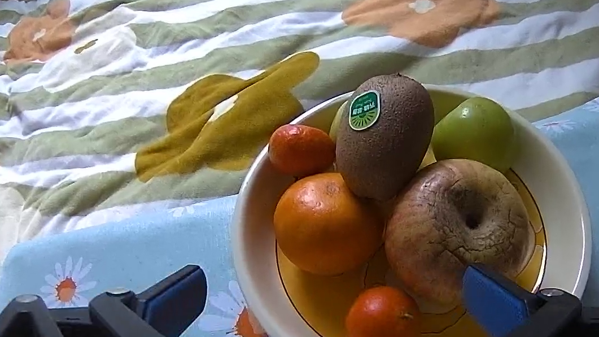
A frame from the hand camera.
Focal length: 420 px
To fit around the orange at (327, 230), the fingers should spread 5 centimetres.
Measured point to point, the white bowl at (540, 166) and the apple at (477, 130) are 5 centimetres apart.
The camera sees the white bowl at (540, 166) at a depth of 24 centimetres.
